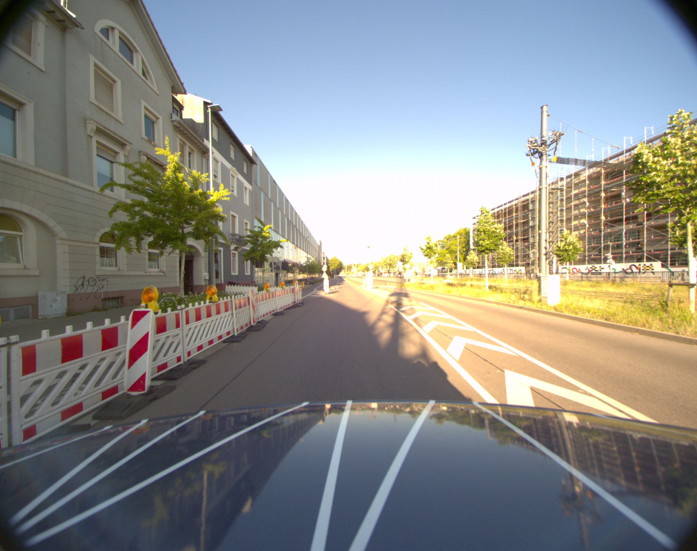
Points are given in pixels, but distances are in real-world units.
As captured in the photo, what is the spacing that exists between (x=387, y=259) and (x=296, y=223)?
23.4 metres

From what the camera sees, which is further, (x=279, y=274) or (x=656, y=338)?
(x=279, y=274)

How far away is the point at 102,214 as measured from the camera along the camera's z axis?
10.6 meters

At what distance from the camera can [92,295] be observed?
10165mm

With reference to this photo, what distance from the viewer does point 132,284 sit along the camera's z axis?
12.2 metres

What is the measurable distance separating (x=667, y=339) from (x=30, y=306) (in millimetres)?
17856

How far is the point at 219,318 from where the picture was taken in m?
5.57

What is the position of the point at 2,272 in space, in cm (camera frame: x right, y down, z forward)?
(-1096, -18, 771)

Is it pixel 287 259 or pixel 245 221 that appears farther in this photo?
pixel 287 259

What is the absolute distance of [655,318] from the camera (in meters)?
7.12

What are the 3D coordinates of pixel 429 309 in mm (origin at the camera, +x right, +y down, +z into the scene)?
(3616, 1426, 11061)

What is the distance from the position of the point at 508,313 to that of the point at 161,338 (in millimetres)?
10851

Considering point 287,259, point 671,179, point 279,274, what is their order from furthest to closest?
1. point 287,259
2. point 279,274
3. point 671,179

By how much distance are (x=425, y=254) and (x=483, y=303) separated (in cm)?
1465

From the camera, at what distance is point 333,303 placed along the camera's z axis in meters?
15.2

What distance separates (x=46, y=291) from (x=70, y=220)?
9.10ft

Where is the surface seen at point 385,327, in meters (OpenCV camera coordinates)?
(1.12, 1.55, 7.68)

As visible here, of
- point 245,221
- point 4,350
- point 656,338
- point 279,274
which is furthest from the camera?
point 279,274

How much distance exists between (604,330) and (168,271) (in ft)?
63.8

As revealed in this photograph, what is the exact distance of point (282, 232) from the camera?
44.3 m

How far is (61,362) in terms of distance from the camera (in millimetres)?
2489

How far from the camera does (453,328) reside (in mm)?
7282

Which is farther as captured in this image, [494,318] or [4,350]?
[494,318]
